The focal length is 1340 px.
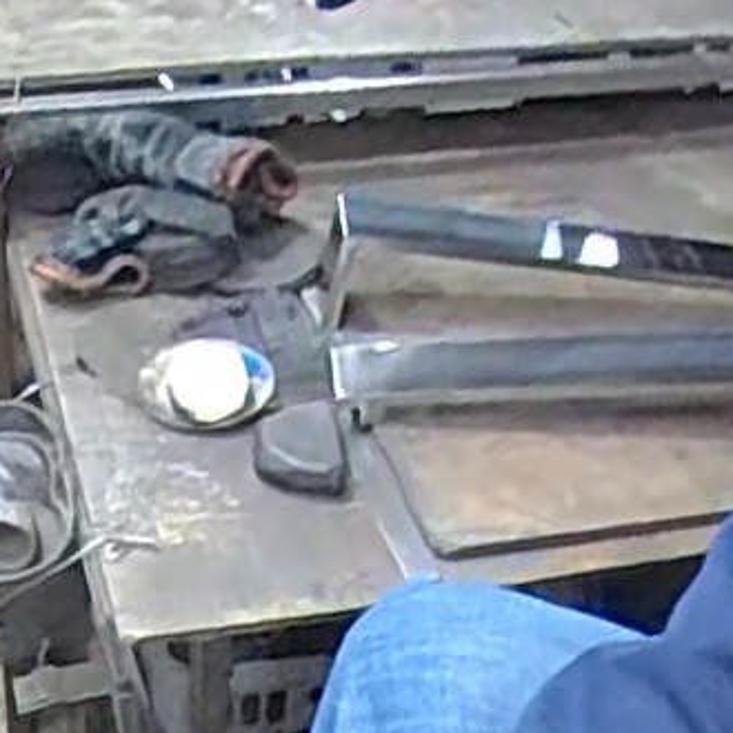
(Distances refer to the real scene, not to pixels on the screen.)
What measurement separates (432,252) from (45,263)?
0.26 metres

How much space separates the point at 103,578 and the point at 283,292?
284mm

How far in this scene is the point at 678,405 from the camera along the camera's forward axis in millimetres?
860

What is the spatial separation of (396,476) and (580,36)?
48.2 cm

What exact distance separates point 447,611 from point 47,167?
1.881ft

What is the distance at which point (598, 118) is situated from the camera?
1122 millimetres

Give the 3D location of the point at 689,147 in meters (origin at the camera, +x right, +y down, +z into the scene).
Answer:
(0.268, -0.182, 1.144)

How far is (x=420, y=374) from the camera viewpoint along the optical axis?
0.85 meters

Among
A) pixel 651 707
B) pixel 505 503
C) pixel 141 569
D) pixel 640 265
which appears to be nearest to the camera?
pixel 651 707

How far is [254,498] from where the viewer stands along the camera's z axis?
76.6 cm

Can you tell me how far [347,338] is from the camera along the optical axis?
0.89m

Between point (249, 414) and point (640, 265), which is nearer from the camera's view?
point (249, 414)

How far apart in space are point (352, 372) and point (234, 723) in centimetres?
28.2

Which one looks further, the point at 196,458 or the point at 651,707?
the point at 196,458

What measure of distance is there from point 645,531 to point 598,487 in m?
0.04

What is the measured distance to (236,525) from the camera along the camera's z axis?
0.75 meters

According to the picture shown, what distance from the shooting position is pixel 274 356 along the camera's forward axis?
2.827ft

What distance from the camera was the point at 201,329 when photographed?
0.88 meters

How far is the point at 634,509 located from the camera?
0.79 m

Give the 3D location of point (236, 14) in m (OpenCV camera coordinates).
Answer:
(-0.103, -0.278, 1.056)

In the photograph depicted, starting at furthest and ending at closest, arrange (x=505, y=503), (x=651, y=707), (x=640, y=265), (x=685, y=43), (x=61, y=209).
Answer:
1. (x=685, y=43)
2. (x=61, y=209)
3. (x=640, y=265)
4. (x=505, y=503)
5. (x=651, y=707)

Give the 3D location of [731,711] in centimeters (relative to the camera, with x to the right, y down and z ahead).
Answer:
(10.1, 9.6, 38.4)

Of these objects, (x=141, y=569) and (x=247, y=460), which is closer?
(x=141, y=569)
